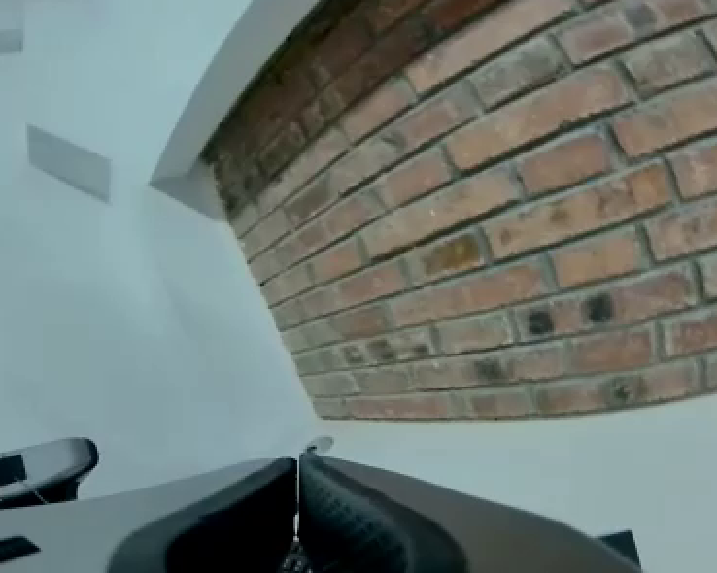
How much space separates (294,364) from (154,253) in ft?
1.54

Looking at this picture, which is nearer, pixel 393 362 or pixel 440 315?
pixel 440 315

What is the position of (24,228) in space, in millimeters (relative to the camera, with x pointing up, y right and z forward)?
(154, -725, 406)

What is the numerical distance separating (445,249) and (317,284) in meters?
0.29

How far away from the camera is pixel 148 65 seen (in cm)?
45.5

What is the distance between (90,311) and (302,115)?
620 mm

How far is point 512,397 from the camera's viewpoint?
49.6 cm

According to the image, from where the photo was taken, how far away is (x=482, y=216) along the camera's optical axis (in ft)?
1.50

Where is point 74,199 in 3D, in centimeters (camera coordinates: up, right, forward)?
(23.2, -66.3, 50.6)

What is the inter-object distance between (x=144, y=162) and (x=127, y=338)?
443 millimetres

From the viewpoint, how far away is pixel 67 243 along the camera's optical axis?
0.47 metres

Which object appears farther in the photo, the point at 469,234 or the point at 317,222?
the point at 317,222

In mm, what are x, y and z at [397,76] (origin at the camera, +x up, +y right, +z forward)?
(345, 76, 451)

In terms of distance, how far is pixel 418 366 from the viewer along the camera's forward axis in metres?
0.58

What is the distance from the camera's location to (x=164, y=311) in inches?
23.45

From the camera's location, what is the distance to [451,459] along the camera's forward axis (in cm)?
47.0

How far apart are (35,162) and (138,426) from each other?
71.2 cm

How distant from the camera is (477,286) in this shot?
1.599 ft

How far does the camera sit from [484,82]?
0.39m

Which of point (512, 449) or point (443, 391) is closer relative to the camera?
point (512, 449)

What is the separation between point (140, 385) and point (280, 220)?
496 millimetres
